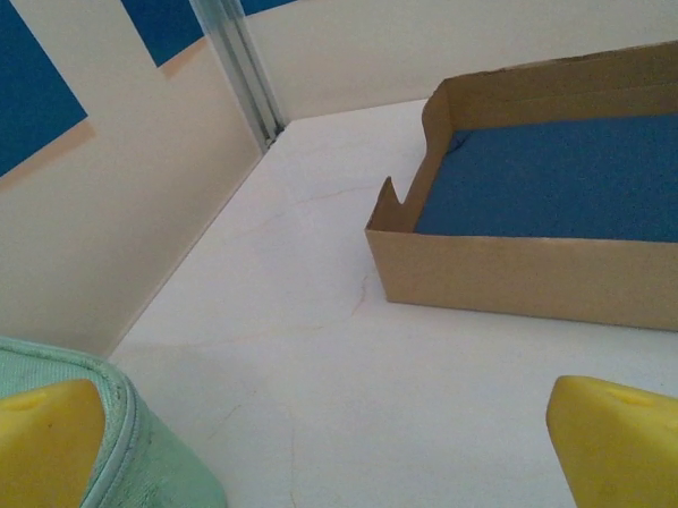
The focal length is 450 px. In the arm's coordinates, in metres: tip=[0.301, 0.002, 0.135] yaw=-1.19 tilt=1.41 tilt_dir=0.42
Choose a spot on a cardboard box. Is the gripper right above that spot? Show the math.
Cardboard box: pixel (613, 281)
Where the gripper would land: below the image
Gap right in the image ≈ 0.112 m
Gap up in the image ≈ 0.094 m
Image right, in the arm's axes = (cos(yaw), sin(yaw)) = (cos(-1.19), sin(-1.19)) = (0.372, -0.928)
Image up, in the arm's axes = (-sin(yaw), cos(yaw)) = (0.928, 0.372)
Move = gap right * image right + gap up * image up = 0.112 * (0.372, -0.928) + 0.094 * (0.928, 0.372) = (0.129, -0.069) m
Target = tip + move = (0.301, 0.002) + (0.129, -0.069) = (0.430, -0.067) m
Distance to move = sqrt(0.129^2 + (-0.069)^2) = 0.146 m
Lined up (within 0.02 m)? 0.146 >= 0.02, so no
